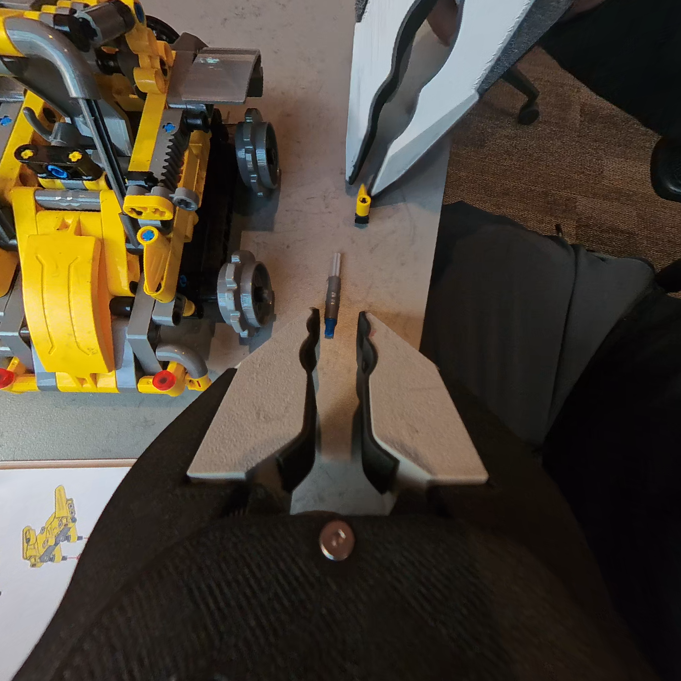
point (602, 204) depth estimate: 982 millimeters
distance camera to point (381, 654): 38 millimeters
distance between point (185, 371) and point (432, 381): 102 millimeters
